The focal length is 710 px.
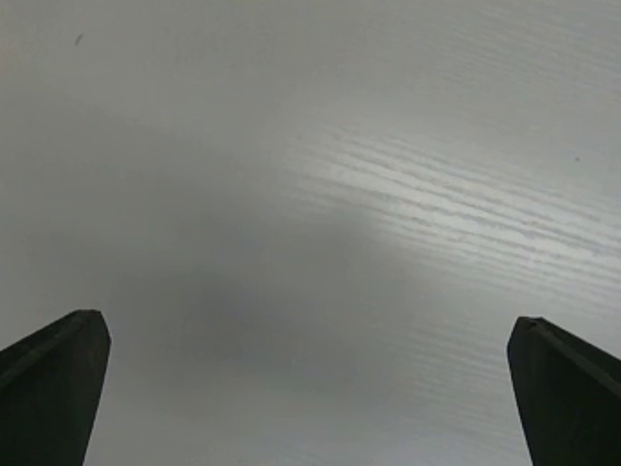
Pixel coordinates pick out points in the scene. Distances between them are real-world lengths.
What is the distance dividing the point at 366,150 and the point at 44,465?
0.850 ft

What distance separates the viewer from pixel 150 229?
35.8cm

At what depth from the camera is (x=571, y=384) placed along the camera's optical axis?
0.112 meters

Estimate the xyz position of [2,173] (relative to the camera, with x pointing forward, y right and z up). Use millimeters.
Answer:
(361, -157, 30)

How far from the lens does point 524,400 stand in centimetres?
13.8

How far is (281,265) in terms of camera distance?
0.355 m

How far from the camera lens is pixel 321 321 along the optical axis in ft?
1.165

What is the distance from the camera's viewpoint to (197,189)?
0.356m

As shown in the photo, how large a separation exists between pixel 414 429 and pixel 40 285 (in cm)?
20.3

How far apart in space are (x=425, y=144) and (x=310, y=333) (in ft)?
0.361

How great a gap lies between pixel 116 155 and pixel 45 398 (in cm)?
25.7

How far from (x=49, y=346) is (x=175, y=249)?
239 mm

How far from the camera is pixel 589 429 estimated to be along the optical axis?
0.105 metres

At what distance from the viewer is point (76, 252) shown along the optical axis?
360 millimetres

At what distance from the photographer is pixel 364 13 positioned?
350 millimetres

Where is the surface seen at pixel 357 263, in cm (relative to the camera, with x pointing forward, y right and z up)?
(35.3, 2.3, -1.5)

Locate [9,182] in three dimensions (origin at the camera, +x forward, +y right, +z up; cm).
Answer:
(36.1, -15.4, 2.6)
